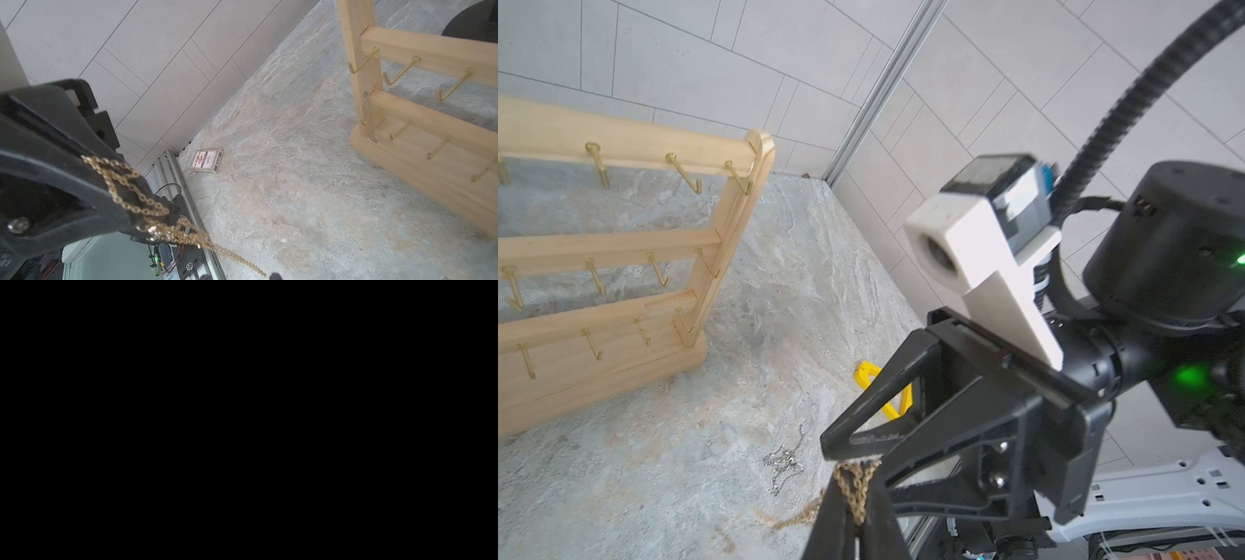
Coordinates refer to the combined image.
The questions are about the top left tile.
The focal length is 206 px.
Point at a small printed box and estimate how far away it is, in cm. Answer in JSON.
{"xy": [207, 160], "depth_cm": 55.9}
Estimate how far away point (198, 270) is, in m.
0.441
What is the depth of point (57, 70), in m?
0.496
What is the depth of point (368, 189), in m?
0.325
